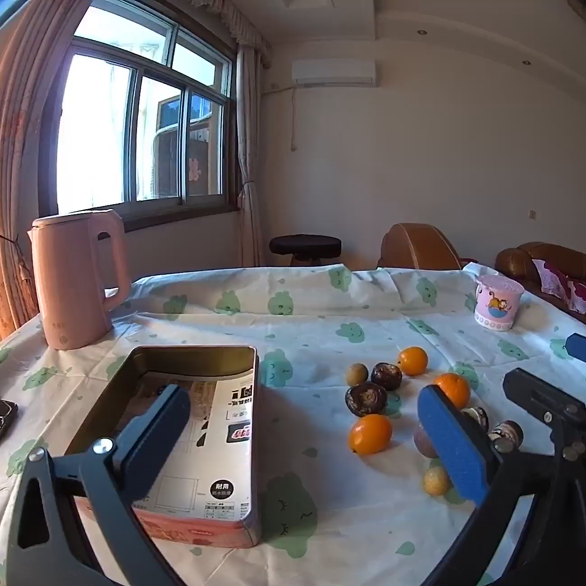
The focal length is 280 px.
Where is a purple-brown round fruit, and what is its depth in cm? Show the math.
Pixel: (367, 397)
Edge pixels: (345, 403), (387, 394)
Apparent size = sqrt((387 - 345)^2 + (403 - 394)^2) = 43 px
Real size ≈ 4.2 cm
Distance = focal length * real size / apparent size = 280 * 4.2 / 43 = 27.3 cm
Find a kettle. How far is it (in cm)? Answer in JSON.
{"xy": [74, 304], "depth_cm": 32.6}
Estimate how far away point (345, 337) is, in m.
0.410
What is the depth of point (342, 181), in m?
2.352
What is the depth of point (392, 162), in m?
2.181
